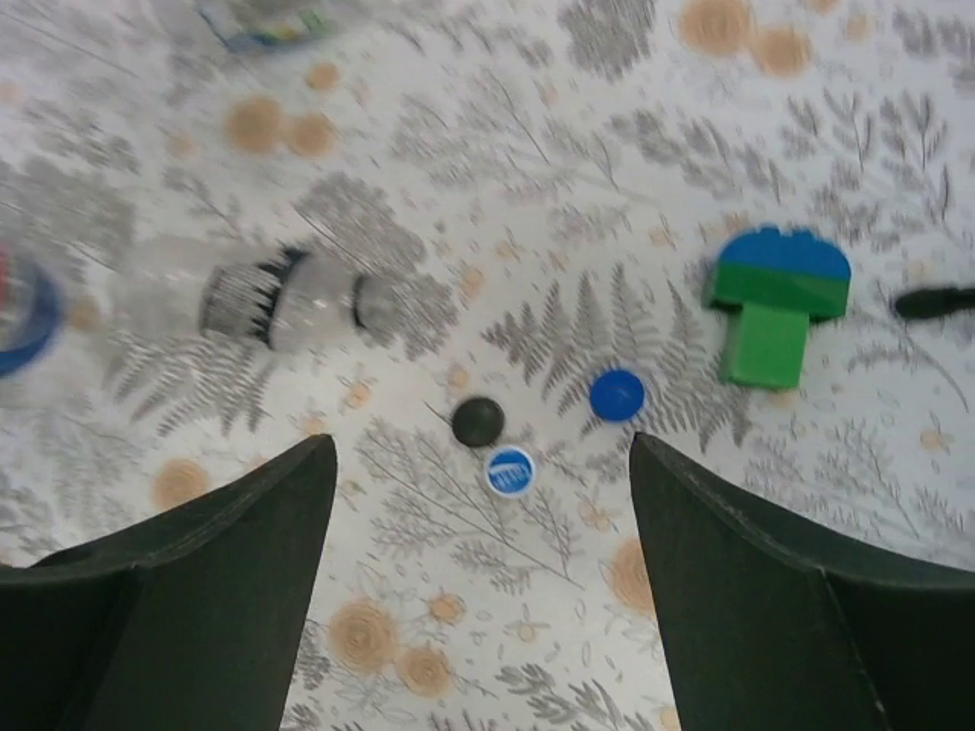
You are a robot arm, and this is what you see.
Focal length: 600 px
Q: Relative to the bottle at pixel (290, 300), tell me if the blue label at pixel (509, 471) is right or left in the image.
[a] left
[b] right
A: [b]
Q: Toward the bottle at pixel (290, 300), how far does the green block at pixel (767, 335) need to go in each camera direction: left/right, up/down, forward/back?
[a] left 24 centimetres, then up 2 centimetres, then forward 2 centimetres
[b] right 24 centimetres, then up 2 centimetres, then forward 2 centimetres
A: [a]
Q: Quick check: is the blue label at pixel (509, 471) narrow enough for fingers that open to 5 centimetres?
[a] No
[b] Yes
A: [b]
